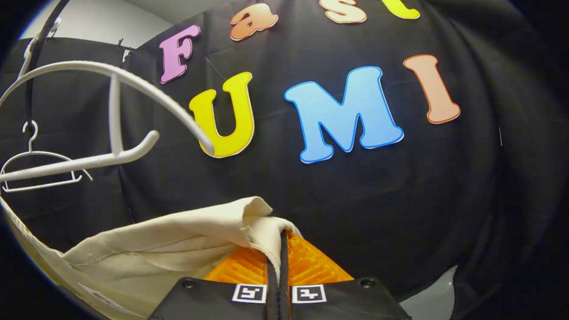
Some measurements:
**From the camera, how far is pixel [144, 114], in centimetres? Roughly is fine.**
71 centimetres

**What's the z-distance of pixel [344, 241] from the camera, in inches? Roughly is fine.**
23 inches

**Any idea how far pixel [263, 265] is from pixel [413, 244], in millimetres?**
723 millimetres

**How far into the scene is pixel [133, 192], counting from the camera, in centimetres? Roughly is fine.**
67 centimetres

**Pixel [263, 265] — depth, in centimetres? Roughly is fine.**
9 centimetres

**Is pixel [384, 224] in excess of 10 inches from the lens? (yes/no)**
yes

